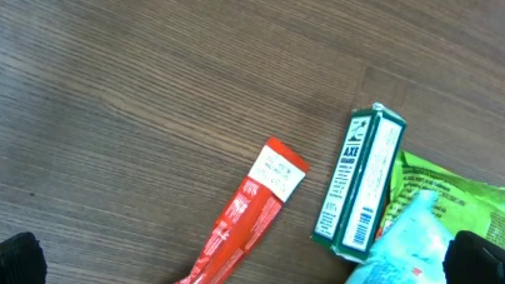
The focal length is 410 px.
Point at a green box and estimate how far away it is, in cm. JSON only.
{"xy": [350, 215], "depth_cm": 24.9}
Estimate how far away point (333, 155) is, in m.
0.288
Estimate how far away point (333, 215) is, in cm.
25.8
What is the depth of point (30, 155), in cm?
23.7
